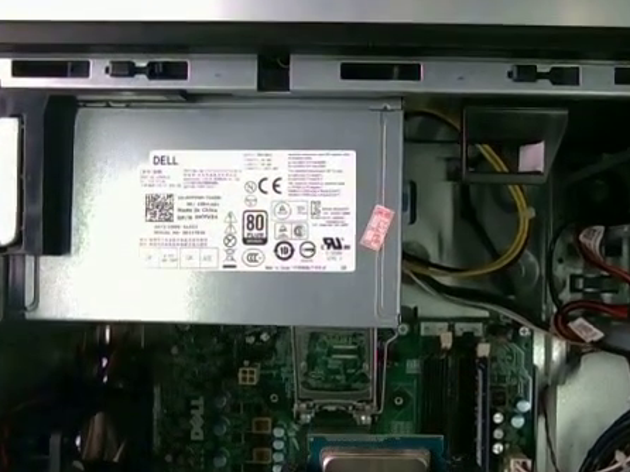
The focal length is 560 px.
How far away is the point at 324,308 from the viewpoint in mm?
195

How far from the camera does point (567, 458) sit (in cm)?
33.2

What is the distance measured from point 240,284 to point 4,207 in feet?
0.271

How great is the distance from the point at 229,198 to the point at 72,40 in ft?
0.237

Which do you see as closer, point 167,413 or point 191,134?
point 191,134

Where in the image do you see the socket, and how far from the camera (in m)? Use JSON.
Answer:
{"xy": [334, 368], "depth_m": 0.333}

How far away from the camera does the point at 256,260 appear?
0.198 metres

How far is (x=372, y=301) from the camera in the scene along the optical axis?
0.194 metres

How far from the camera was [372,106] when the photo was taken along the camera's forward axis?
0.649 ft

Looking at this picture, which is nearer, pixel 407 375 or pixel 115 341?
pixel 115 341

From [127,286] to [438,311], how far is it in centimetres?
20.0

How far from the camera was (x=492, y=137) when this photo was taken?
0.651 ft

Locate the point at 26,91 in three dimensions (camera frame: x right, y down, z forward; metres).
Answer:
(-0.098, -0.049, 0.196)

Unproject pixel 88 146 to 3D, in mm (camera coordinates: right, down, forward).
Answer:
(-80, -32, 204)

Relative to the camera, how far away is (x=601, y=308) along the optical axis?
27.5cm

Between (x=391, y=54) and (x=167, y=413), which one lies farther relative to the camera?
(x=167, y=413)

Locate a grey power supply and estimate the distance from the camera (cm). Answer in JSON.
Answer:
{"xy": [219, 221], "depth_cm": 19.9}

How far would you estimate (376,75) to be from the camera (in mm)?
190

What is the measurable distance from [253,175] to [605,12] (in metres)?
0.130
